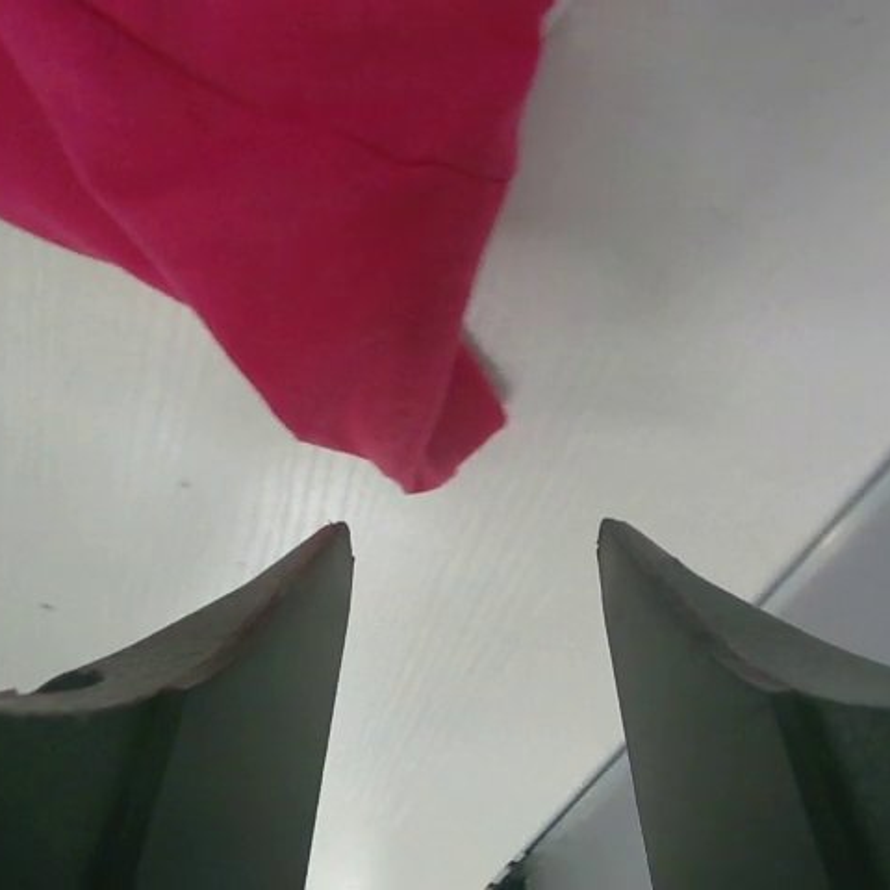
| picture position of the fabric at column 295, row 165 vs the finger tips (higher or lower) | Higher. |
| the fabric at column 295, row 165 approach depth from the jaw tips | 7.0 cm. |
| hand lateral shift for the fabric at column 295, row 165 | 4.1 cm left. |
